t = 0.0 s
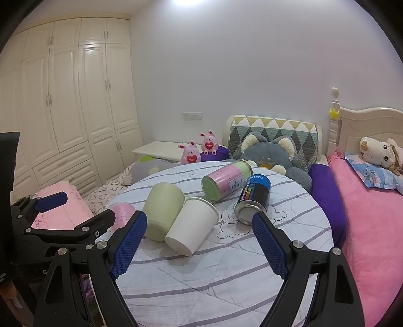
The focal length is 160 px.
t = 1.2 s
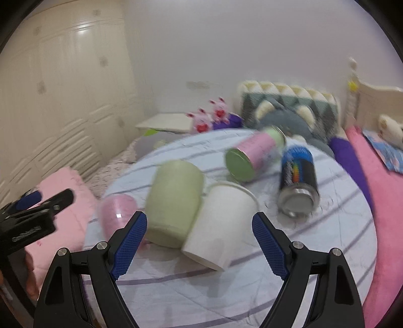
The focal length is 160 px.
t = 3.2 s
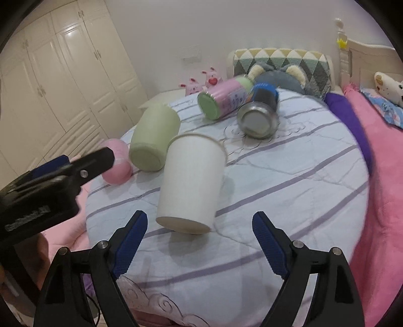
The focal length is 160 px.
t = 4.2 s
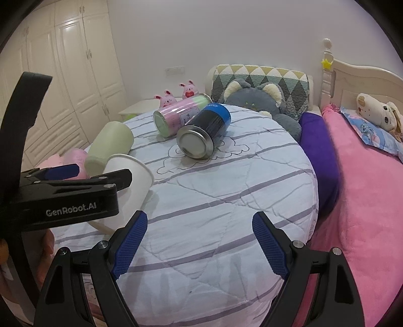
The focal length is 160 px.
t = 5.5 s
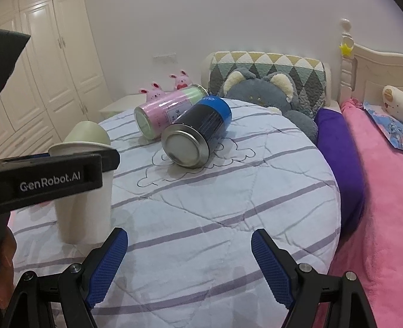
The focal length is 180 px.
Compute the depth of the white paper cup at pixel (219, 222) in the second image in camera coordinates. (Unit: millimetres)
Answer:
The camera is 153 millimeters from the white paper cup at pixel (219, 222) in the second image.
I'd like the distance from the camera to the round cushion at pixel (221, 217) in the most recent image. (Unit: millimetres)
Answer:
It's 166 millimeters away.
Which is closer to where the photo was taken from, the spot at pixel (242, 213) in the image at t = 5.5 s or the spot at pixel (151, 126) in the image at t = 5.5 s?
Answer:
The spot at pixel (242, 213) in the image at t = 5.5 s is closer.
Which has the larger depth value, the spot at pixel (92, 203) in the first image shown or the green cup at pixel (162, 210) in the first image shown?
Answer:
Farther: the spot at pixel (92, 203) in the first image shown
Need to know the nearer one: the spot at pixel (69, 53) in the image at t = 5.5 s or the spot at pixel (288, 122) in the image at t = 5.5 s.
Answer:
The spot at pixel (288, 122) in the image at t = 5.5 s sits closer.
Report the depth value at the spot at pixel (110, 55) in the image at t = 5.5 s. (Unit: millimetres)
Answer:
1484 millimeters.
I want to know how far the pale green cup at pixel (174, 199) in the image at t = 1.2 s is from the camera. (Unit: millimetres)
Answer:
Depth: 178 millimeters.
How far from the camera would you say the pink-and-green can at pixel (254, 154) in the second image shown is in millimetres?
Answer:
It's about 242 millimeters away.
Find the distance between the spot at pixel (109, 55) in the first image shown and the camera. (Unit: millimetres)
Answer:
It's roughly 1293 millimeters from the lens.
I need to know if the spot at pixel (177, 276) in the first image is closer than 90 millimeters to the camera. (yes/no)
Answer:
no
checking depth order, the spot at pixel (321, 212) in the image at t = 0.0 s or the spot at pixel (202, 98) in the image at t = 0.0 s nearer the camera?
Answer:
The spot at pixel (321, 212) in the image at t = 0.0 s is closest.
